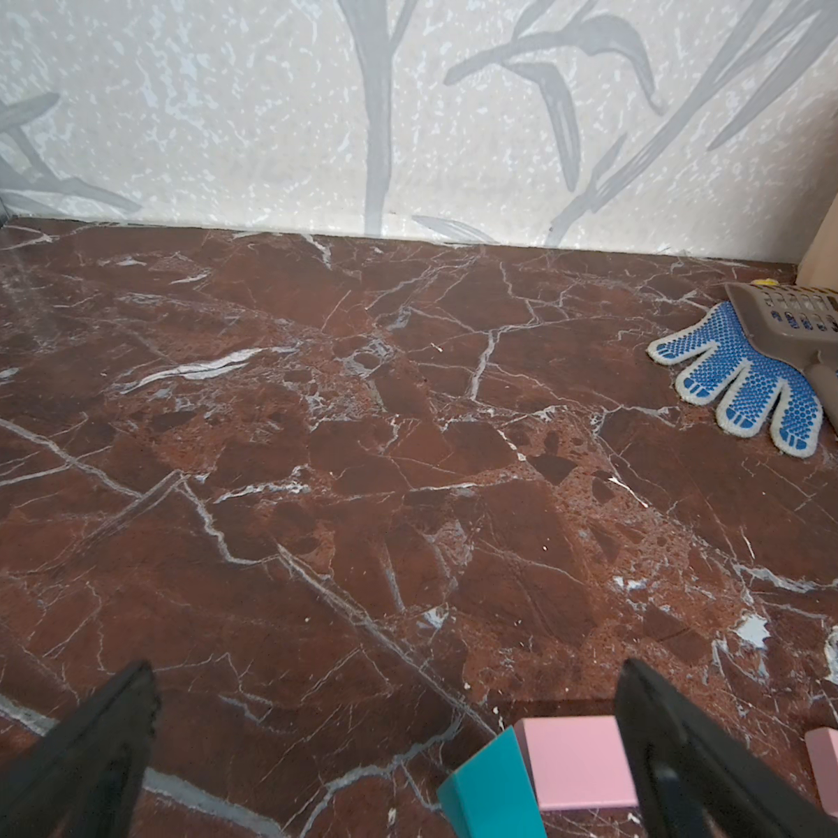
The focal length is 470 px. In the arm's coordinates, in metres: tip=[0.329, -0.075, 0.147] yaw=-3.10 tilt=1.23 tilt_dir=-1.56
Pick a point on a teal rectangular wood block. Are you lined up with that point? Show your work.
Teal rectangular wood block: pixel (491, 791)
Going straight down, the gripper lands at: (356, 797)
Offset right in the picture ≈ 0.049 m
Offset up in the picture ≈ -0.002 m
Picture right, in the arm's axes = (cos(yaw), sin(yaw)) = (cos(-3.10), sin(-3.10)) = (-0.999, -0.042)
Picture up, in the arm's axes = (-sin(yaw), cos(yaw)) = (0.042, -0.999)
Move = offset right × picture right + offset up × picture up = 0.049 × (-0.999, -0.042) + (-0.002) × (0.042, -0.999) = (-0.049, 0.000) m
New position = tip + move = (0.329, -0.075) + (-0.049, 0.000) = (0.280, -0.075) m
Distance to move = √((-0.049)² + 0.000²) = 0.049 m
Lined up (within 0.02 m)? 0.049 ≥ 0.02, so no
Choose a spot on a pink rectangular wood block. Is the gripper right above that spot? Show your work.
Pink rectangular wood block: pixel (575, 762)
Going straight down, the gripper lands at: (356, 797)
Offset right in the picture ≈ 0.090 m
Offset up in the picture ≈ 0.009 m
Picture right, in the arm's axes = (cos(yaw), sin(yaw)) = (cos(-3.10), sin(-3.10)) = (-0.999, -0.042)
Picture up, in the arm's axes = (-sin(yaw), cos(yaw)) = (0.042, -0.999)
Move = offset right × picture right + offset up × picture up = 0.090 × (-0.999, -0.042) + 0.009 × (0.042, -0.999) = (-0.090, -0.013) m
New position = tip + move = (0.329, -0.075) + (-0.090, -0.013) = (0.239, -0.088) m
Distance to move = √((-0.090)² + (-0.013)²) = 0.091 m
Lined up (within 0.02 m)? 0.091 ≥ 0.02, so no
